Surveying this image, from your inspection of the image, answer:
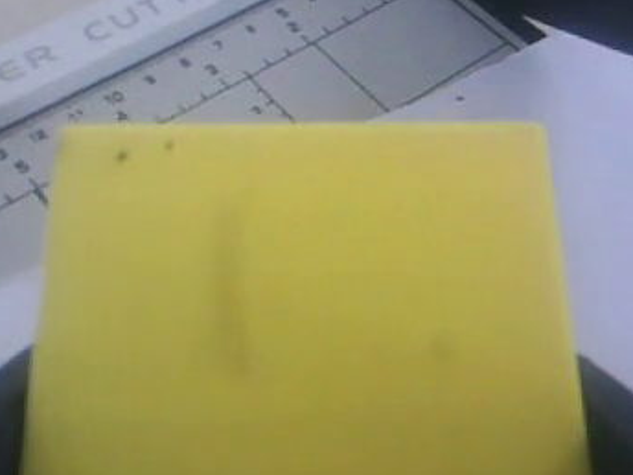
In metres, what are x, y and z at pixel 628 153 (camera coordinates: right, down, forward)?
(0.074, -0.020, 0.215)

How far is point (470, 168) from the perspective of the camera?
0.117m

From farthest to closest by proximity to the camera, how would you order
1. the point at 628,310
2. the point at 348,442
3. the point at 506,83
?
the point at 506,83, the point at 628,310, the point at 348,442

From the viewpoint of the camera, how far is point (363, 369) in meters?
0.106

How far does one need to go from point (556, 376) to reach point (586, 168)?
115 millimetres

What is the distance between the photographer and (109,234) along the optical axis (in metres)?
0.113

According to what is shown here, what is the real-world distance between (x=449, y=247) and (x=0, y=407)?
56mm

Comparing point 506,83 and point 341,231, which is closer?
point 341,231

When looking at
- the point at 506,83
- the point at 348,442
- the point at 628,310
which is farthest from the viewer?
the point at 506,83

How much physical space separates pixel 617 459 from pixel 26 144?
0.159 metres

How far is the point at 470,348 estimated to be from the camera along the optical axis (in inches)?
4.23

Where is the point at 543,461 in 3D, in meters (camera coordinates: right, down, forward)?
(0.026, 0.025, 0.103)

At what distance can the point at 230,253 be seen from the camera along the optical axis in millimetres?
111

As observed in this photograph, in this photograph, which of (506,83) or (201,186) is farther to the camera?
(506,83)

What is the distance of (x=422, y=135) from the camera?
0.388ft

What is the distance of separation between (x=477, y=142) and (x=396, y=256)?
0.065 ft

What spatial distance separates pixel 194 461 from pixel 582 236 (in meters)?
0.125

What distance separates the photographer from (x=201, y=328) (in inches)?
4.25

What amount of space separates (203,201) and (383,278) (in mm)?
25

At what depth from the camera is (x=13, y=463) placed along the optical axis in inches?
3.99

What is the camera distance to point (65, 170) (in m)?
0.116

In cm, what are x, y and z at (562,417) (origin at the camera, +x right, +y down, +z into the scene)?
(2.8, 2.1, 10.5)

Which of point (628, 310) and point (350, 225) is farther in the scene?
point (628, 310)
